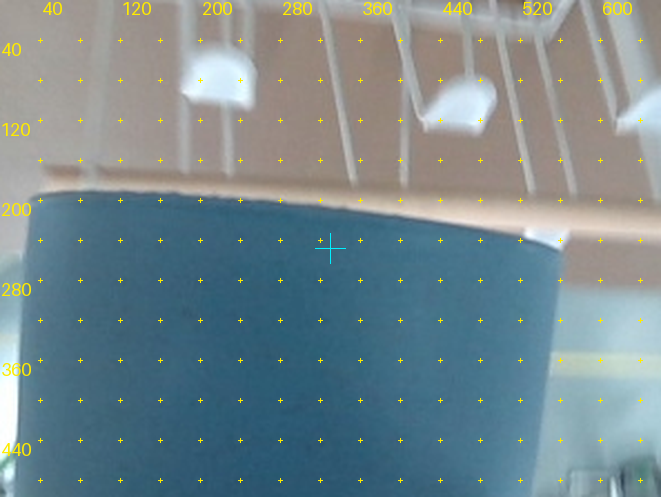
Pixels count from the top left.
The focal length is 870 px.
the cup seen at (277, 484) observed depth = 9.2 centimetres
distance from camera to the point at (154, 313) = 9.2 centimetres
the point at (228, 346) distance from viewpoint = 9.1 centimetres
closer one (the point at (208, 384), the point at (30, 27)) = the point at (208, 384)
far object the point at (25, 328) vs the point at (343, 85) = the point at (343, 85)
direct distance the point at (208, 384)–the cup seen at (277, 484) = 1.3 centimetres
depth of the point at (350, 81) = 51.5 centimetres
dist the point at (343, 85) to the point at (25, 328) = 42.5 centimetres
